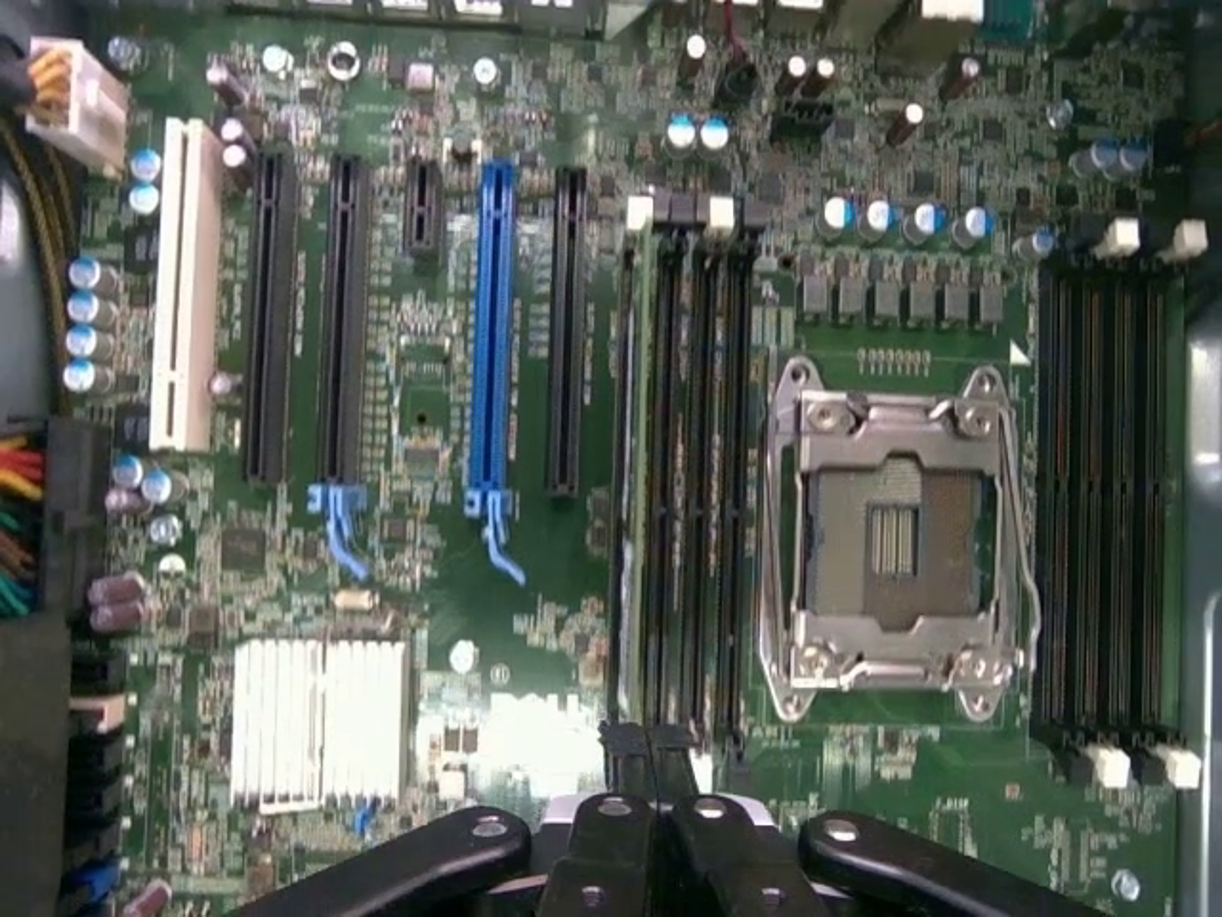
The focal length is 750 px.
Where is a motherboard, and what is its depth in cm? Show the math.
Location: (697, 367)
Endpoints: (115, 458), (1183, 456)
Size in pixels = √((1183 - 115)² + (458 - 456)²) = 1068 px
Physical size ≈ 30.7 cm
Distance from the camera = focal length · physical size / size in pixels = 750 · 30.7 / 1068 = 21.6 cm
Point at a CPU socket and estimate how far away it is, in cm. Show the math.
Location: (892, 501)
Endpoints: (897, 396), (897, 688)
Size in pixels = 688 - 396 = 292 px
Physical size ≈ 8.3 cm
Distance from the camera = focal length · physical size / size in pixels = 750 · 8.3 / 292 = 21.3 cm
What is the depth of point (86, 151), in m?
0.20
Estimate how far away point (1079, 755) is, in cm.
20.6
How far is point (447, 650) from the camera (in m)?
0.21
